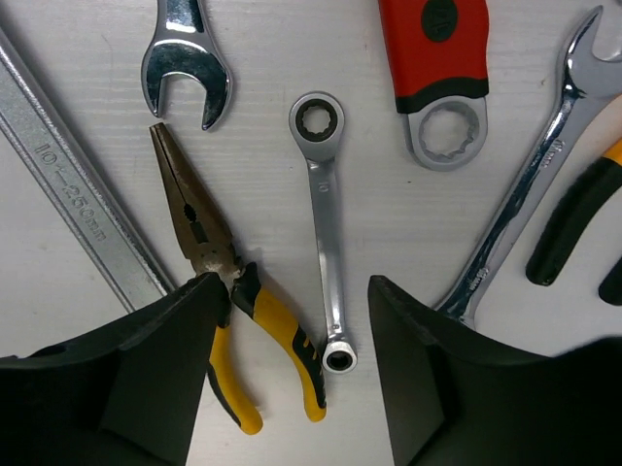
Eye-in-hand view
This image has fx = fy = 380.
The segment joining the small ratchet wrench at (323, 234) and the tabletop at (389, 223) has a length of 1 inch.
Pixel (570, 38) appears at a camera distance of 5 inches.
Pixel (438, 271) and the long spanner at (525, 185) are 2 inches apart.
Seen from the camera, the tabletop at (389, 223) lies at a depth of 7 inches.
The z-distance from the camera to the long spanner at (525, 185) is 6 inches.
